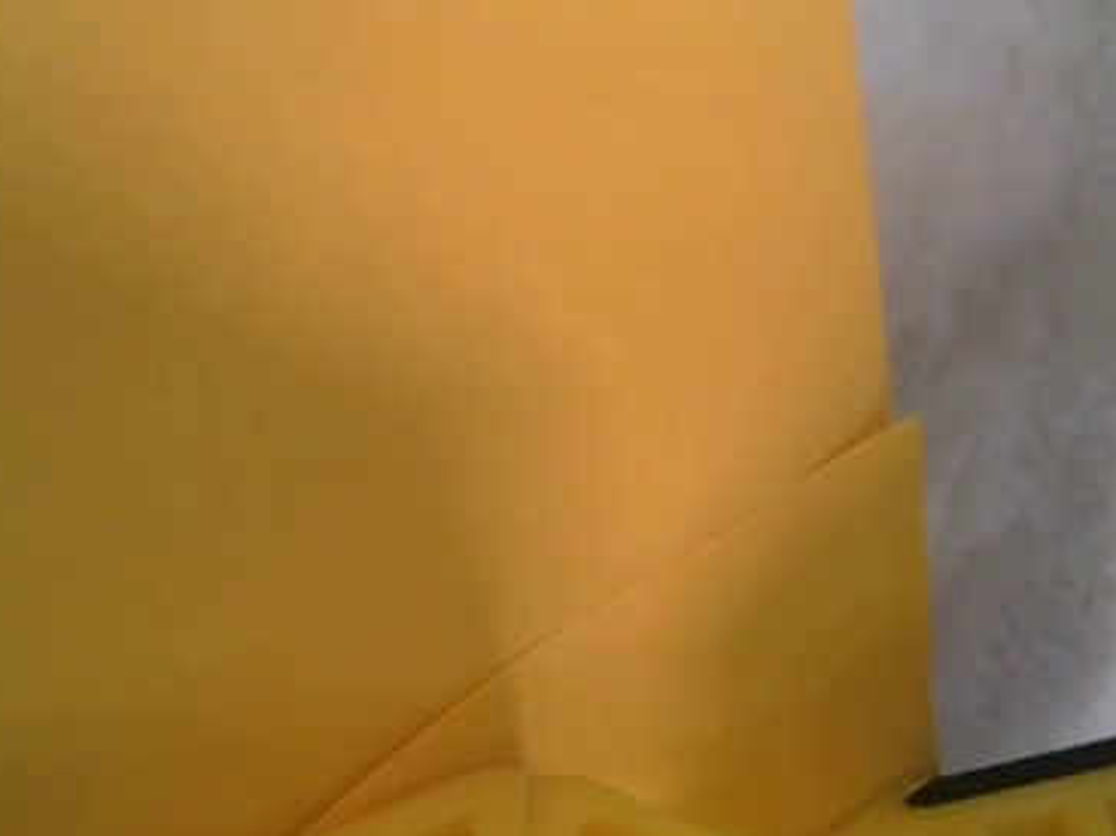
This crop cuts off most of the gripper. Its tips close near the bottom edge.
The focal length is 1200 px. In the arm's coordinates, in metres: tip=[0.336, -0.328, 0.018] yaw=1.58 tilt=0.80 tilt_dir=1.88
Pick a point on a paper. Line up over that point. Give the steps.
Paper: at (217, 205)
Spot straight below the gripper: (497, 814)
Error right in the picture ≈ -0.022 m
Error up in the picture ≈ 0.049 m
Picture right, in the arm's axes = (cos(yaw), sin(yaw)) = (cos(1.58), sin(1.58)) = (-0.009, 1.000)
Picture up, in the arm's axes = (-sin(yaw), cos(yaw)) = (-1.000, -0.009)
Move = error right × picture right + error up × picture up = -0.022 × (-0.009, 1.000) + 0.049 × (-1.000, -0.009) = (-0.049, -0.022) m
Goal = tip + move = (0.336, -0.328) + (-0.049, -0.022) = (0.287, -0.350) m
Length of the move = √((-0.049)² + (-0.022)²) = 0.054 m
Lined up before the move (within 0.02 m)? 0.054 ≥ 0.02, so no
